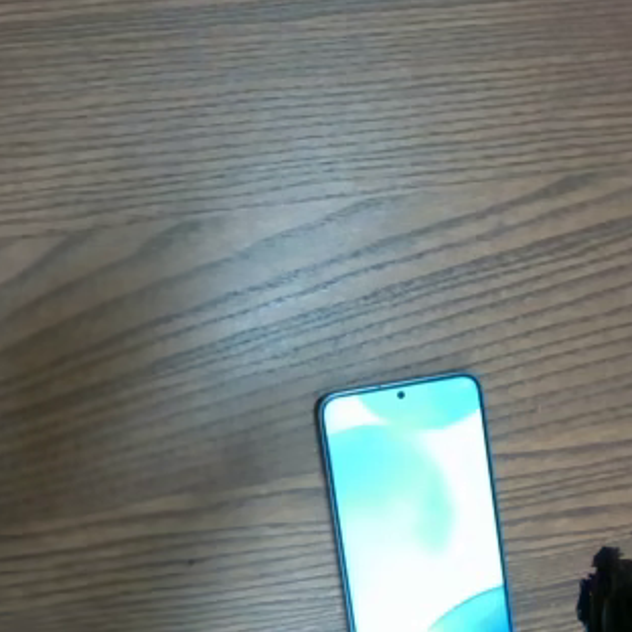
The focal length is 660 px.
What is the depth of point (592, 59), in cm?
30.9
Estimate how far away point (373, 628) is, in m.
0.30
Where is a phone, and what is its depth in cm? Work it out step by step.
Position in the image: (406, 432)
Edges: (340, 561), (498, 538)
Apparent span = sqrt((498 - 340)^2 + (561 - 538)^2) = 160 px
Actual span ≈ 7.4 cm
Depth = focal length * actual span / apparent span = 660 * 7.4 / 160 = 30.5 cm
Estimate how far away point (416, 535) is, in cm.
29.7
